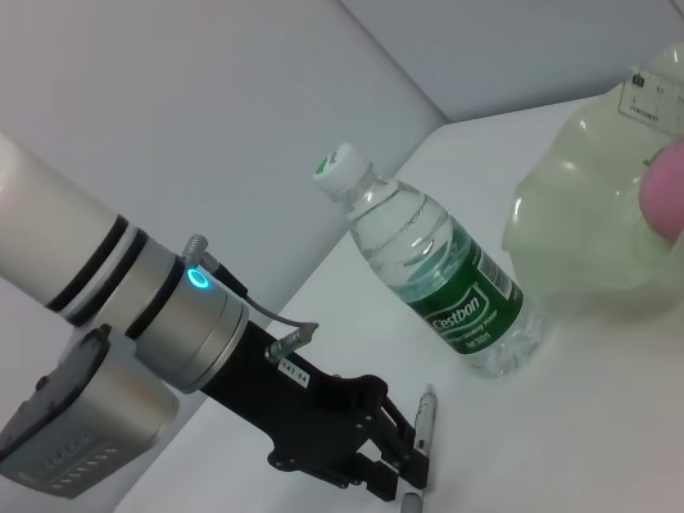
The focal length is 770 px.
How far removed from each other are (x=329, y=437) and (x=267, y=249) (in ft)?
1.69

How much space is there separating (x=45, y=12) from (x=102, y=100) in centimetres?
9.9

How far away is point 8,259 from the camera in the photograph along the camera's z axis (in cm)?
35.8

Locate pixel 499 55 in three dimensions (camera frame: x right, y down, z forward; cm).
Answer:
(15.5, -19.8, 76.5)

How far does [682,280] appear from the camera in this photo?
0.40 metres

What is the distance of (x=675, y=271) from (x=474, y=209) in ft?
1.08

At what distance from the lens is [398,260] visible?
0.47 m

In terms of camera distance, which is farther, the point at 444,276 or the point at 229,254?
the point at 229,254

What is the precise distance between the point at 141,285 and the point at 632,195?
1.076 ft

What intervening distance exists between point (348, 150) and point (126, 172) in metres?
0.48

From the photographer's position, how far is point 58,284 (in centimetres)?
36.5

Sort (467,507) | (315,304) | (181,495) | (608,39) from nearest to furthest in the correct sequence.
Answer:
1. (467,507)
2. (608,39)
3. (181,495)
4. (315,304)

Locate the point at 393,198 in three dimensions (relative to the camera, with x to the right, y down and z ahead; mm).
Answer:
(31, -35, 461)

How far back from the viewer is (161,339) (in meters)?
0.39

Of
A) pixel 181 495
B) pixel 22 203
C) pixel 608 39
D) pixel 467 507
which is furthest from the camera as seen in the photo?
pixel 181 495

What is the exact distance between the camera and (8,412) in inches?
32.55

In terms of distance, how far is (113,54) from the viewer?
838mm

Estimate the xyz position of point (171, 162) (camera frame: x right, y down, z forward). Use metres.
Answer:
(-0.189, -0.105, 0.876)

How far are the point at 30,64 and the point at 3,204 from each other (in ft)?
1.70

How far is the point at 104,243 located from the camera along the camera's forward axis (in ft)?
1.22

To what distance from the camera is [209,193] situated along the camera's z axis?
2.938ft

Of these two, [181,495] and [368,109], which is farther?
[368,109]

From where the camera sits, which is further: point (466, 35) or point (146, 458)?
point (146, 458)
